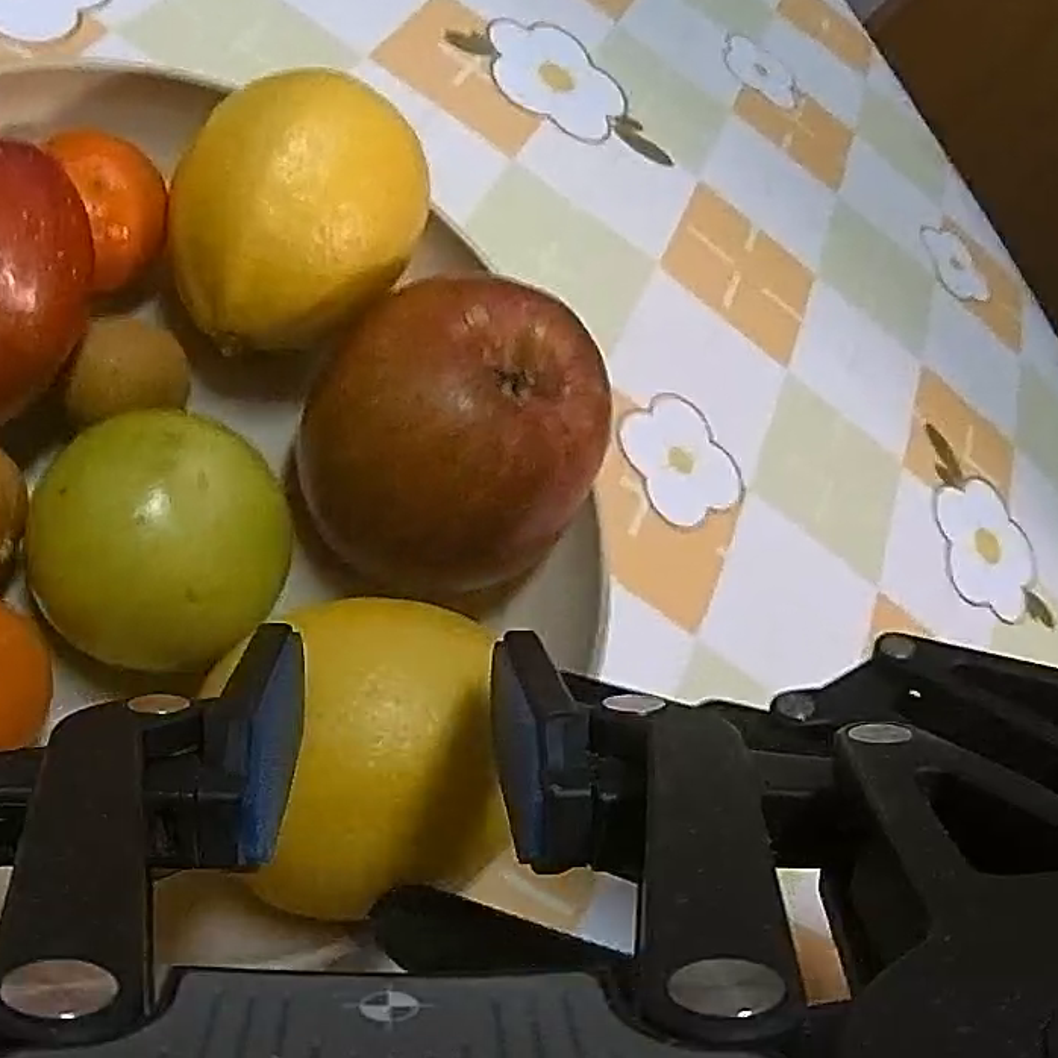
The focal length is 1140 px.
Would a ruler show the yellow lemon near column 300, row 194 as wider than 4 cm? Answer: yes
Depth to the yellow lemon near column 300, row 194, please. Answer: about 22.1 cm
